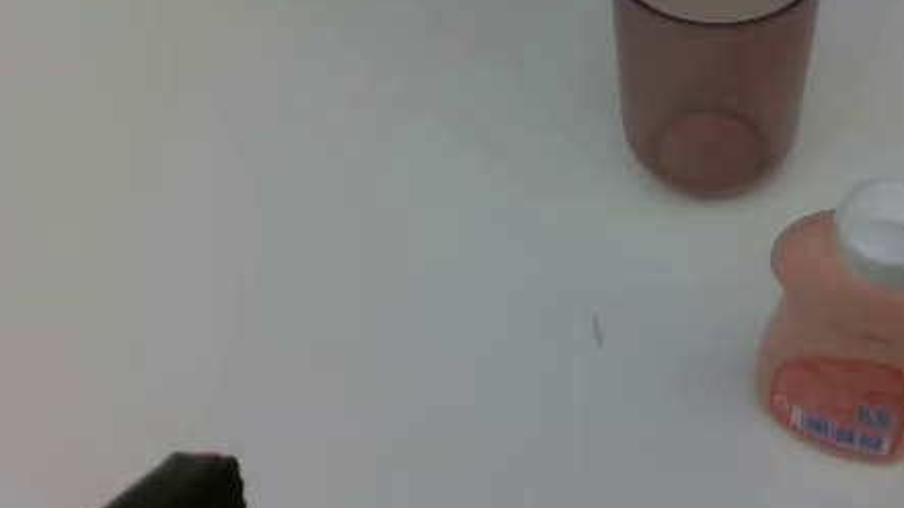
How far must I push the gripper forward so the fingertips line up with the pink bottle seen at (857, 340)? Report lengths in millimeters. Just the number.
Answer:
191
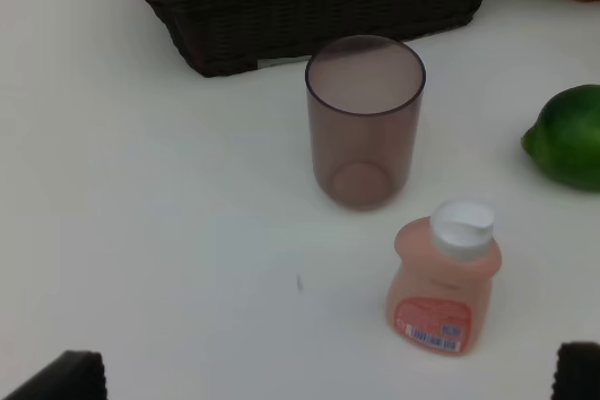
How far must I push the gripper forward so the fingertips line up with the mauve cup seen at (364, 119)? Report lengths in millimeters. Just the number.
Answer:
258
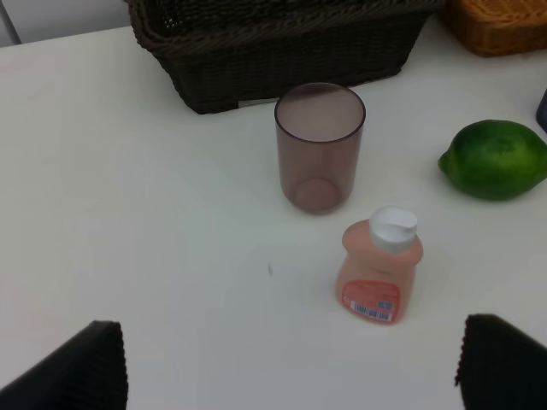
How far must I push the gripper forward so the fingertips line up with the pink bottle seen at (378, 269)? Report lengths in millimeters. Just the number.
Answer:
188
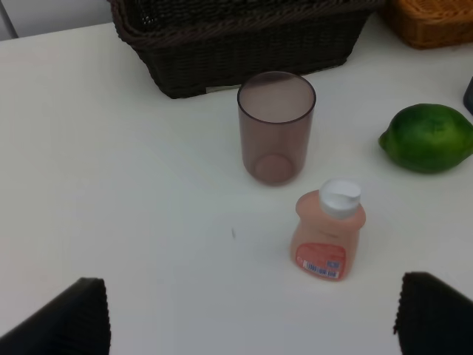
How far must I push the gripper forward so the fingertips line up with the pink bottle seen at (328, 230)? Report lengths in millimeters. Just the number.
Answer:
185
